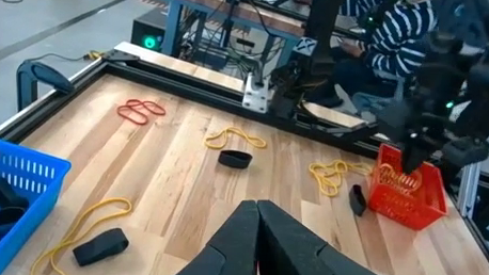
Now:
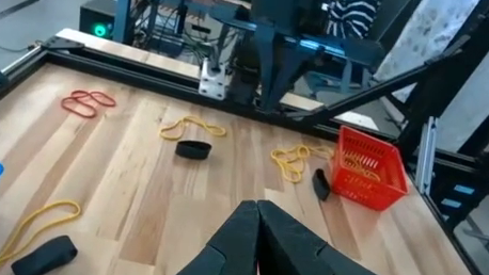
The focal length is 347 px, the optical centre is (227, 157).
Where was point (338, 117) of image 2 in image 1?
[379, 135]
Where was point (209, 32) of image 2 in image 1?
[253, 46]
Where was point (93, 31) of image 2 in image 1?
[143, 43]
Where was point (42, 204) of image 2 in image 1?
[99, 199]
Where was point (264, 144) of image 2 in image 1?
[303, 157]
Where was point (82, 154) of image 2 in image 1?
[135, 157]
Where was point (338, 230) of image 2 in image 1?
[373, 247]
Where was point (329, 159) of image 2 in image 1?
[367, 176]
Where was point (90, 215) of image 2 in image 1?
[140, 212]
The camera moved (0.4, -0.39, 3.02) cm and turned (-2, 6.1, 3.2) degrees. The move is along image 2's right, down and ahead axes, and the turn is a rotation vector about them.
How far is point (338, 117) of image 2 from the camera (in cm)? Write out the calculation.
Match in image 1: (379, 135)
Lens distortion: small
With the camera's turn undone = (379, 135) rotated by (2, -6.1, -3.2) degrees = (335, 117)
Parallax in x = 335 − 338 = -3 px, too small to triangulate
Estimated depth ≈ 77.9 cm
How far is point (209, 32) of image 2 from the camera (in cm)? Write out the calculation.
Match in image 1: (253, 46)
Lens distortion: small
With the camera's turn undone = (253, 46) rotated by (2, -6.1, -3.2) degrees = (209, 32)
Parallax in x = 209 − 209 = 0 px, too small to triangulate
Estimated depth ≈ 313.1 cm
